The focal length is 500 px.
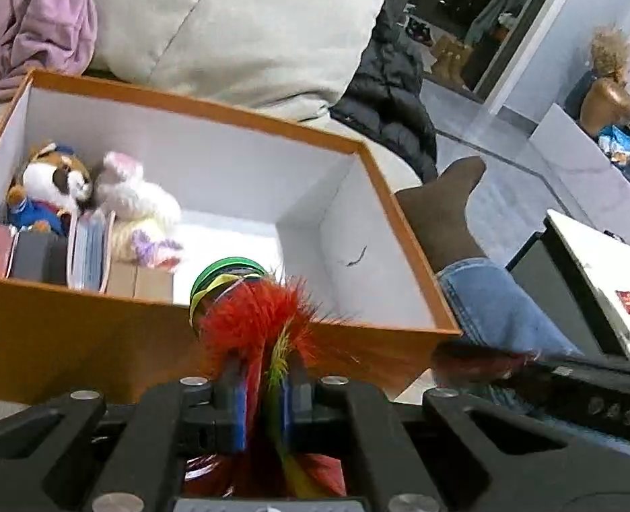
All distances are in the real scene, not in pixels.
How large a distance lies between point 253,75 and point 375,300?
0.325m

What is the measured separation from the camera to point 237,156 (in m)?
0.411

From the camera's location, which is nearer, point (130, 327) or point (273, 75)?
point (130, 327)

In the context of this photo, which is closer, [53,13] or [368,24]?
[53,13]

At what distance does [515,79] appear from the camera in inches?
101.28

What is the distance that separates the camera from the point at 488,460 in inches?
2.80

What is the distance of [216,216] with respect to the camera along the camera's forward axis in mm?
453

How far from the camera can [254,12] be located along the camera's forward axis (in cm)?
56.4

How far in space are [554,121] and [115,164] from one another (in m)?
2.742

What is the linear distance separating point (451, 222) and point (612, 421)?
1.520 ft

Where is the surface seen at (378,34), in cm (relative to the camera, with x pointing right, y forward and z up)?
(11.2, 78.1, 36.4)

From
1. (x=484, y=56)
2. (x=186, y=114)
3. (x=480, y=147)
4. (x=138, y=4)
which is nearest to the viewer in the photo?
(x=186, y=114)

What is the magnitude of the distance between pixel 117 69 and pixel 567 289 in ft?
2.648

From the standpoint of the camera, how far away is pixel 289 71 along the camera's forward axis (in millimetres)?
580

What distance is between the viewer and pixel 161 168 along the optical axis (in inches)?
15.76

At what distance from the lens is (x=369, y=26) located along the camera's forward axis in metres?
0.681

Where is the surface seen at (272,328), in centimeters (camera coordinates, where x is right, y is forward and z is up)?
(-1.1, 12.9, -1.8)
